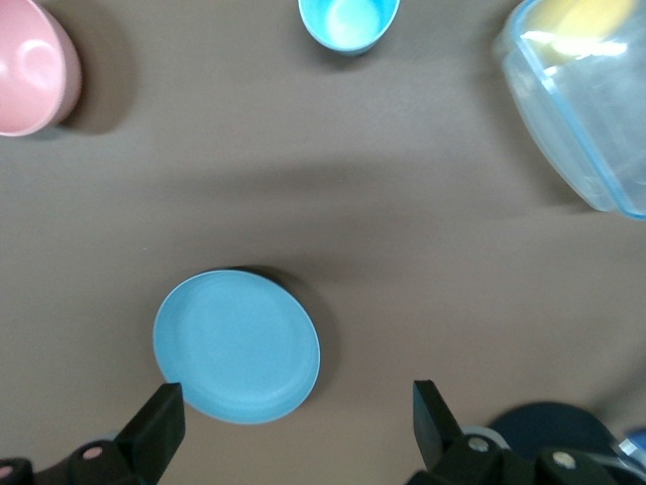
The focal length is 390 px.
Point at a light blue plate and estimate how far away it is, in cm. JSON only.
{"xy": [234, 337], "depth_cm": 47.6}
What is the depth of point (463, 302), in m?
0.44
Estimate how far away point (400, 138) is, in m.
0.40
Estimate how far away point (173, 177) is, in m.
0.43
